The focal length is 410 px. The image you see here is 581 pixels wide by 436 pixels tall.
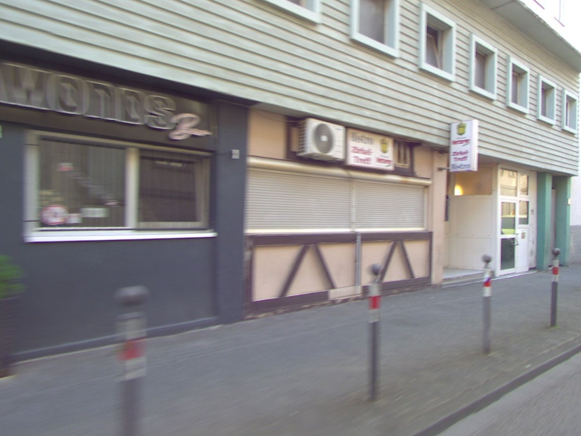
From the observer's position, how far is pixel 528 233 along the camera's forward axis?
1196 centimetres

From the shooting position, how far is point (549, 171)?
12.2m

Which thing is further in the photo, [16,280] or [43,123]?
[43,123]

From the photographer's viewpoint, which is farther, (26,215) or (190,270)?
(190,270)

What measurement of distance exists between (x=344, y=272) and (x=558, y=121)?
30.9 ft

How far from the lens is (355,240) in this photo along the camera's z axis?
7.07 meters

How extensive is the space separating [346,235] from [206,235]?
2580 mm

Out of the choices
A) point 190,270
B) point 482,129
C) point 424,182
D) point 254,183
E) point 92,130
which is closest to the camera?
point 92,130

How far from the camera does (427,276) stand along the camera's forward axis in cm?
842

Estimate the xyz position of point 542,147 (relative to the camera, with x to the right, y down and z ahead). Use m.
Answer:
(7.21, -1.95, 11.34)

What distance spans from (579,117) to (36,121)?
1505 centimetres

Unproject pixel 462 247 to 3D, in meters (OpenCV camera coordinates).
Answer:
(4.84, 0.79, 11.26)

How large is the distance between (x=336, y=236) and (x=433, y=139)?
3.01 meters

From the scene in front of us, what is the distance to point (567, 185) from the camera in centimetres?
1332

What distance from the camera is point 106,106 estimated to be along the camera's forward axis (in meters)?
4.54

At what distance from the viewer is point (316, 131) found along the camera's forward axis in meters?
6.16

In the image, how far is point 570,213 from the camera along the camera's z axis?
43.7 ft

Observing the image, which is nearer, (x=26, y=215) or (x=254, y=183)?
(x=26, y=215)

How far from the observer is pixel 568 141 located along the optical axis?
41.4ft

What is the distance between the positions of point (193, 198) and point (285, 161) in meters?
1.58

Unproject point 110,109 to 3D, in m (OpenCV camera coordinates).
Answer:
(-1.92, -1.12, 4.51)

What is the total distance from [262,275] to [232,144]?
184cm

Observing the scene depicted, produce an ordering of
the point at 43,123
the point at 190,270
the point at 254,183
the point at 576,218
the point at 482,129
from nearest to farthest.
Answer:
the point at 43,123
the point at 190,270
the point at 254,183
the point at 482,129
the point at 576,218
